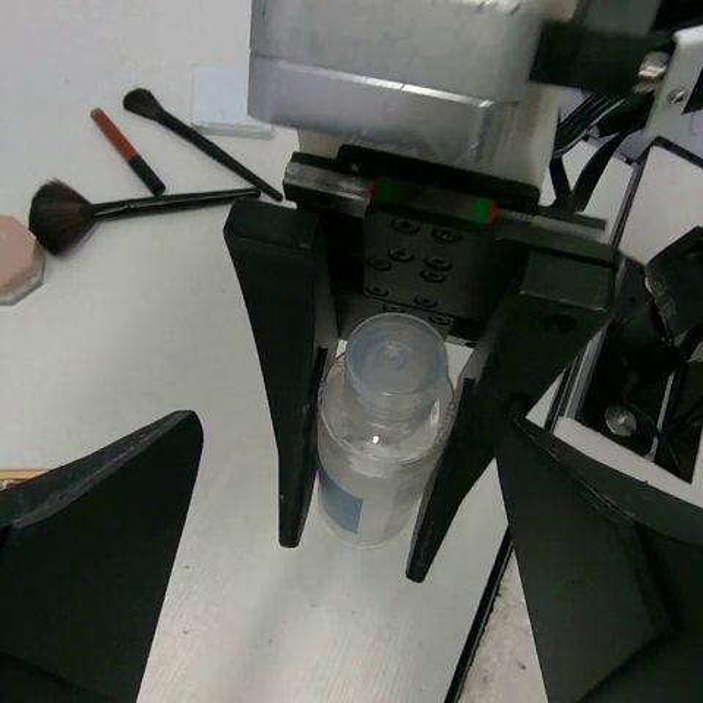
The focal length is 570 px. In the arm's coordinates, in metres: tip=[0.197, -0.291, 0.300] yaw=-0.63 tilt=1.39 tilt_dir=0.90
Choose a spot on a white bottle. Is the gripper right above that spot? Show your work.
White bottle: at (385, 394)
Spot straight below the gripper: (343, 433)
Error right in the image ≈ 0.007 m
Error up in the image ≈ 0.004 m
Image right, in the arm's axes = (cos(yaw), sin(yaw)) = (cos(-0.63), sin(-0.63)) = (0.808, -0.589)
Image up, in the arm's axes = (-sin(yaw), cos(yaw)) = (0.589, 0.808)
Move = error right × image right + error up × image up = 0.007 × (0.808, -0.589) + 0.004 × (0.589, 0.808) = (0.008, -0.001) m
Goal = tip + move = (0.197, -0.291) + (0.008, -0.001) = (0.205, -0.292) m
Length of the move = √(0.008² + (-0.001)²) = 0.008 m
Lined up (within 0.02 m)? 0.008 < 0.02, so yes
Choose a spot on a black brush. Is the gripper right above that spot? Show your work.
Black brush: at (63, 216)
Spot straight below the gripper: (343, 433)
Error right in the image ≈ -0.189 m
Error up in the image ≈ 0.259 m
Image right, in the arm's axes = (cos(yaw), sin(yaw)) = (cos(-0.63), sin(-0.63)) = (0.808, -0.589)
Image up, in the arm's axes = (-sin(yaw), cos(yaw)) = (0.589, 0.808)
Move = error right × image right + error up × image up = -0.189 × (0.808, -0.589) + 0.259 × (0.589, 0.808) = (0.000, 0.321) m
Goal = tip + move = (0.197, -0.291) + (0.000, 0.321) = (0.197, 0.030) m
Length of the move = √(0.000² + 0.321²) = 0.321 m
Lined up (within 0.02 m)? 0.321 ≥ 0.02, so no
